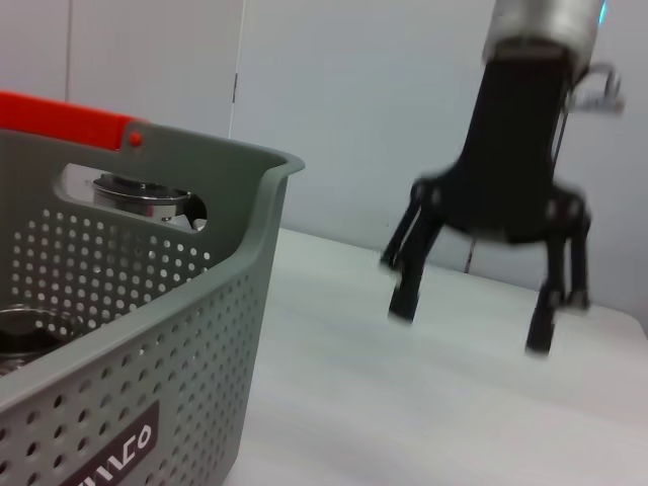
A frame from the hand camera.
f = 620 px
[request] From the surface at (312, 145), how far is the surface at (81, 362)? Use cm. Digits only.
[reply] 73.8
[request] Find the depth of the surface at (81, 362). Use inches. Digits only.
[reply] 6.8
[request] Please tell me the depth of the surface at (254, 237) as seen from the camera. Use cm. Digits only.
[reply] 28.4
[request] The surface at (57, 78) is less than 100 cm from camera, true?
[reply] Yes
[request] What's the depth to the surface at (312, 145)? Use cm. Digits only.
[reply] 88.6
